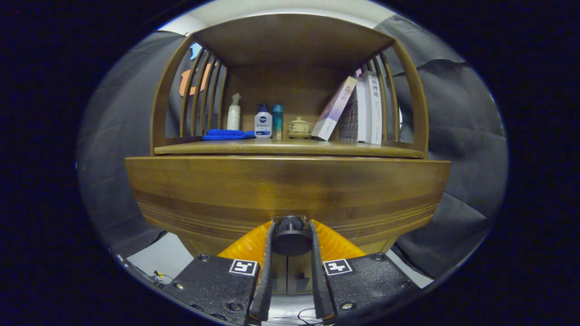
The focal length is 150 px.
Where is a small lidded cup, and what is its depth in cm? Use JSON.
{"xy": [298, 125], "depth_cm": 44.3}
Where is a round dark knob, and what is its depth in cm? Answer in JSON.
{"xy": [291, 235], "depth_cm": 9.9}
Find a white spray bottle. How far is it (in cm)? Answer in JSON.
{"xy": [234, 112], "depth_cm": 44.8}
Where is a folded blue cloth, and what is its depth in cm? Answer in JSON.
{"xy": [226, 134], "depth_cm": 37.5}
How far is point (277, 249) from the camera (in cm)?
10.0
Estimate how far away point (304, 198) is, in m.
0.136
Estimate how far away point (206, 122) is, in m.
0.380
